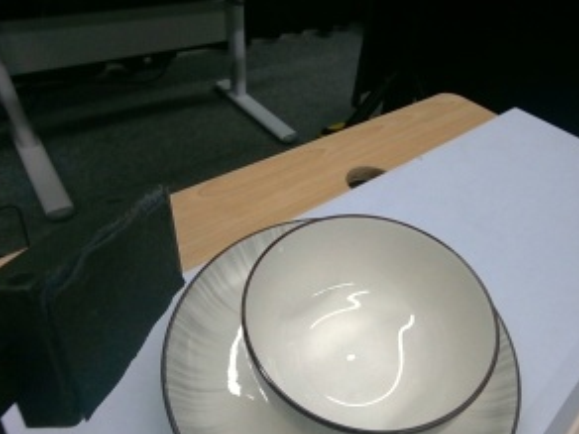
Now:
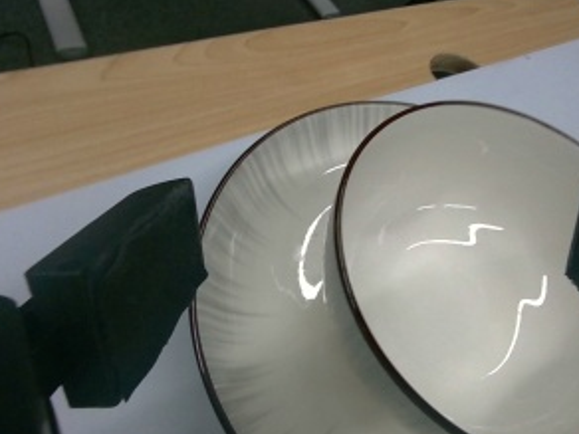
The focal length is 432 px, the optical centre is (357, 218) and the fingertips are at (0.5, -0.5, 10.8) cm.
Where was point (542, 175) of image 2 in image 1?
[400, 253]
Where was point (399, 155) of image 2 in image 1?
[295, 258]
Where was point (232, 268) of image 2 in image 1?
[191, 358]
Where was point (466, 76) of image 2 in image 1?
[372, 183]
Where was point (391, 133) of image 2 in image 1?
[285, 245]
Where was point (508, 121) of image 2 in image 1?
[369, 223]
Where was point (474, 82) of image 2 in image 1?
[377, 187]
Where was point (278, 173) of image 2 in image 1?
[222, 286]
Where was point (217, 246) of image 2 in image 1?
[177, 343]
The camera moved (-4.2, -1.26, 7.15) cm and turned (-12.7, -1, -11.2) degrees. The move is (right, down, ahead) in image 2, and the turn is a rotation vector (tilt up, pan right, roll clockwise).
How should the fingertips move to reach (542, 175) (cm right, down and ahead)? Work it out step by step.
Match in image 1: (400, 253)
Lens distortion: small
With the camera's turn undone = (400, 253) rotated by (12.7, 1, 11.2) degrees = (410, 166)
Disparity in x = 410 - 542 = -132 px
Pixels from centre = 410 - 357 = 53 px
Depth = (focal length * move right - pixels from centre * move ahead) / disparity = (432 * (-4.2) - 53 * 7.15) / (-132) = (-1814.4 - 378.95) / (-132) = -2193.35 / (-132) = 16.6 cm
Right of the camera = (x - centre x) * depth / focal length = (542 - 357) * 16.6 / 432 = 7.1 cm
Down from the camera = (y - centre y) * depth / focal length = (175 - 218) * 16.6 / 432 = -1.7 cm
From the fingertips = (right, down, depth) - fingertips = (7.1, -1.7, 16.6) - (0.5, -0.5, 10.8) = (6.6, -1.2, 5.8) cm
If I closed now, would that point be between the fingertips? no
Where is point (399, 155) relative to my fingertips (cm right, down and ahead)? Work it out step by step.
Match in image 1: (295, 258)
Lens distortion: small
With the camera's turn undone = (295, 258) rotated by (12.7, 1, 11.2) degrees = (305, 150)
Disparity in x = 305 - 399 = -94 px
Pixels from centre = 305 - 357 = -52 px
Depth = (focal length * move right - pixels from centre * move ahead) / disparity = (432 * (-4.2) - (-52) * 7.15) / (-94) = (-1814.4 - (-371.8)) / (-94) = -1442.6 / (-94) = 15.3 cm
Right of the camera = (x - centre x) * depth / focal length = (399 - 357) * 15.3 / 432 = 1.5 cm
Down from the camera = (y - centre y) * depth / focal length = (155 - 218) * 15.3 / 432 = -2.2 cm
From the fingertips = (right, down, depth) - fingertips = (1.5, -2.2, 15.3) - (0.5, -0.5, 10.8) = (1.0, -1.7, 4.5) cm
If I closed now, would that point be between the fingertips? no
